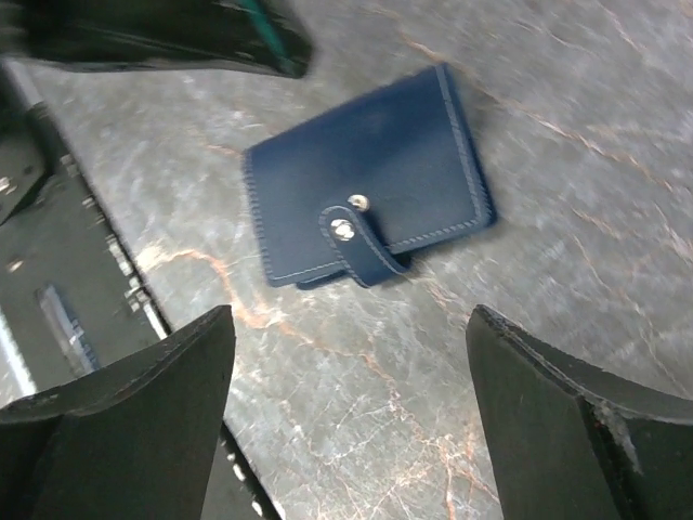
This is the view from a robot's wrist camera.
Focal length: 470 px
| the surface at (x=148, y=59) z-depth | 134 millimeters |
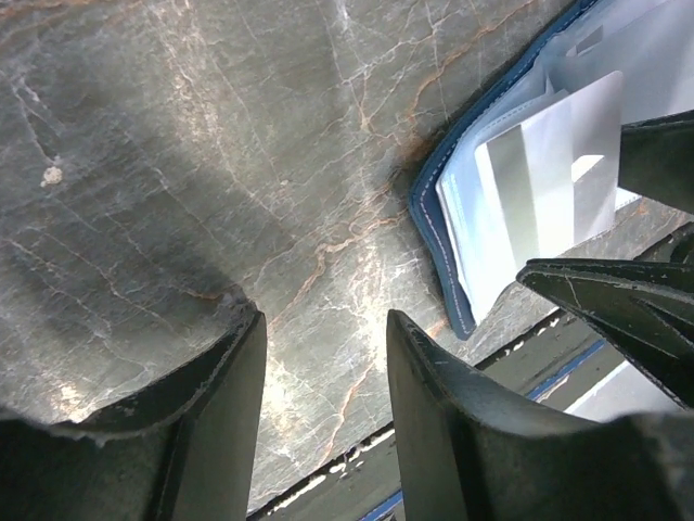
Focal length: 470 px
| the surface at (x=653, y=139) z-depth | 175 millimeters |
